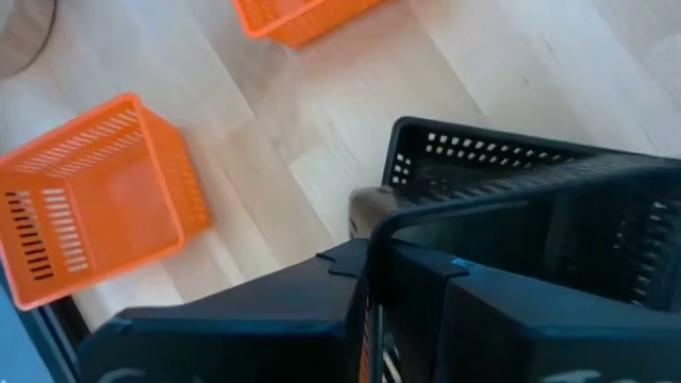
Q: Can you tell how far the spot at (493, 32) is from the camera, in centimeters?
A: 26.8 cm.
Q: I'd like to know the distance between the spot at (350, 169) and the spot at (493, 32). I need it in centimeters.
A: 15.6 cm.
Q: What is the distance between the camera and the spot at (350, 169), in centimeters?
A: 29.5 cm.
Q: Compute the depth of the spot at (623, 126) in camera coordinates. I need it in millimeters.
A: 245 mm.
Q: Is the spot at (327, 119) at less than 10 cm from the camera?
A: Nope.
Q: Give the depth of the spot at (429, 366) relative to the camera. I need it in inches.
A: 2.7 in.
